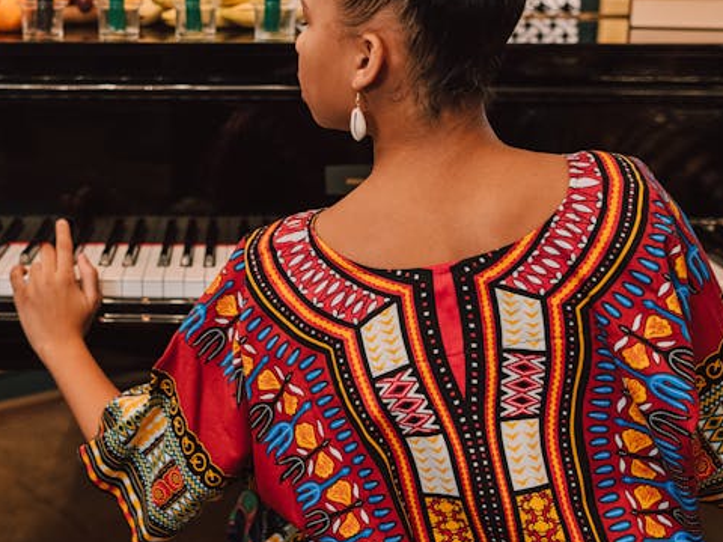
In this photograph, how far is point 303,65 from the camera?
100 cm

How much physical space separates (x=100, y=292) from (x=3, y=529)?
140cm

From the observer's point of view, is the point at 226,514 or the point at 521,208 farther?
the point at 226,514

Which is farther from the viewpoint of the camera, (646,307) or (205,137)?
(205,137)

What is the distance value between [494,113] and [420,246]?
0.78 metres

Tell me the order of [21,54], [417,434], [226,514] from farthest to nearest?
[226,514] → [21,54] → [417,434]

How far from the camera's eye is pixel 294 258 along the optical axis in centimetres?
94

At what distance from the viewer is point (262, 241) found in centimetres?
96

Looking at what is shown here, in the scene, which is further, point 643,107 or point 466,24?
point 643,107

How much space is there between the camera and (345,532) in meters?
0.95

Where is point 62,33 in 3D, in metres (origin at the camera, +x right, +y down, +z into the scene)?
(-0.46, -0.37, 1.67)

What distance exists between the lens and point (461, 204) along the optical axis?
3.15 ft

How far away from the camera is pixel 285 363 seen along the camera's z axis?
93 centimetres

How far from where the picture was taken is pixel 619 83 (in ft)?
5.49

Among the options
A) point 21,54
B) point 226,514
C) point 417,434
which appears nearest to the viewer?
point 417,434

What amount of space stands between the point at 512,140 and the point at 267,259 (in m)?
0.83

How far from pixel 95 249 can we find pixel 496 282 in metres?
0.79

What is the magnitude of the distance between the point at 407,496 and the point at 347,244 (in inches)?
8.2

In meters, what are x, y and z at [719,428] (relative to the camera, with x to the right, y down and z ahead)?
(0.33, 0.15, 1.14)

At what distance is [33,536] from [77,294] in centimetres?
137

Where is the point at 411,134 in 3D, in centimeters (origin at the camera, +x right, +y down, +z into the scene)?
(4, -12, 98)

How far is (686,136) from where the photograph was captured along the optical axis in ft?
5.68

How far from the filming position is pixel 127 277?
4.76ft
